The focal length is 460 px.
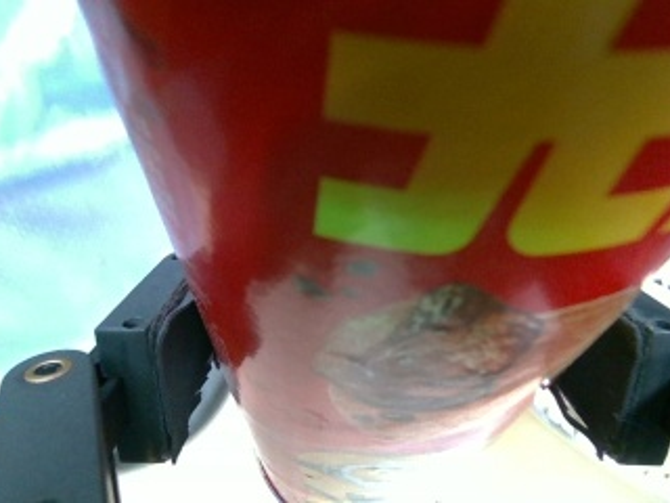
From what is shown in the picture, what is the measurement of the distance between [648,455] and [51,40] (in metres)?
0.36

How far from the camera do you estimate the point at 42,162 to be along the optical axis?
0.30 metres

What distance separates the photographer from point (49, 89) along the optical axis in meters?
0.30

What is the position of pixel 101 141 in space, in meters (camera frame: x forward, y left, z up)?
(0.314, 0.162, 0.077)

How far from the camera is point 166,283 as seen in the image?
3.29 inches

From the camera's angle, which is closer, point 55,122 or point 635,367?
point 635,367

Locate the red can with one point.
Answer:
(434, 210)

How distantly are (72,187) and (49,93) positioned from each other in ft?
0.21

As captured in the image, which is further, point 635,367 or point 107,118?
point 107,118

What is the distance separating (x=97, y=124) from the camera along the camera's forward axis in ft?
1.02

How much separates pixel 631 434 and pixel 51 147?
1.139ft

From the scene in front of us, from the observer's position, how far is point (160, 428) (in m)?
0.07

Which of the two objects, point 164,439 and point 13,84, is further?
point 13,84

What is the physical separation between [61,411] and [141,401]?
0.01m

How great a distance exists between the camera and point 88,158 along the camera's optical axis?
1.030ft

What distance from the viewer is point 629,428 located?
0.250 ft

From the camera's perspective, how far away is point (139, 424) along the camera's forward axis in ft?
0.24

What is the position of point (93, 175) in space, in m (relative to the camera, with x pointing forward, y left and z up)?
(0.319, 0.171, 0.054)
